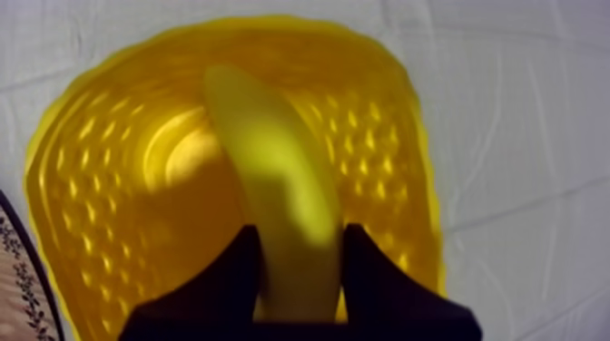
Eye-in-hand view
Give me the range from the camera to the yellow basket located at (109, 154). I'd say 0.174 m.
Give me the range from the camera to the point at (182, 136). I'd say 0.225 m.
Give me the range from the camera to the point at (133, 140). I'd say 0.199 m.
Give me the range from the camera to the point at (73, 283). I'd say 0.130 m.
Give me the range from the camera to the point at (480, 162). I'd say 0.288 m.
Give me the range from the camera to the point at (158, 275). I'd say 0.208 m.
